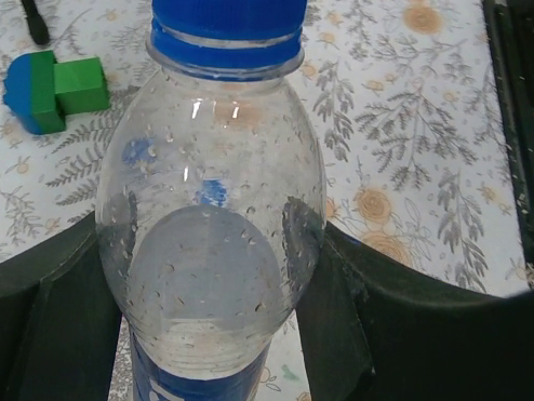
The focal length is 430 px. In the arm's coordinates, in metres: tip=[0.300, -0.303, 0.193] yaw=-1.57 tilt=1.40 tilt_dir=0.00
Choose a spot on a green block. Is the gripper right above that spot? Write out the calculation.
Green block: pixel (82, 92)
Where the gripper would land: (210, 206)
Error right in the image ≈ -0.106 m
Error up in the image ≈ 0.157 m
Image right, in the arm's axes = (cos(yaw), sin(yaw)) = (cos(-1.57), sin(-1.57)) = (0.001, -1.000)
Image up, in the arm's axes = (-sin(yaw), cos(yaw)) = (1.000, 0.001)
Move = error right · image right + error up · image up = -0.106 · (0.001, -1.000) + 0.157 · (1.000, 0.001) = (0.157, 0.106) m
Goal = tip + move = (0.300, -0.303) + (0.157, 0.106) = (0.457, -0.197) m
Length of the move = √(0.157² + 0.106²) = 0.189 m
Lined up (within 0.02 m)? 0.189 ≥ 0.02, so no
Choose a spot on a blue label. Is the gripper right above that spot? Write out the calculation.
Blue label: pixel (159, 389)
Where the gripper would land: (210, 206)
Error right in the image ≈ -0.015 m
Error up in the image ≈ -0.057 m
Image right, in the arm's axes = (cos(yaw), sin(yaw)) = (cos(-1.57), sin(-1.57)) = (0.001, -1.000)
Image up, in the arm's axes = (-sin(yaw), cos(yaw)) = (1.000, 0.001)
Move = error right · image right + error up · image up = -0.015 · (0.001, -1.000) + (-0.057) · (1.000, 0.001) = (-0.057, 0.015) m
Goal = tip + move = (0.300, -0.303) + (-0.057, 0.015) = (0.243, -0.288) m
Length of the move = √((-0.057)² + 0.015²) = 0.059 m
Lined up (within 0.02 m)? 0.059 ≥ 0.02, so no
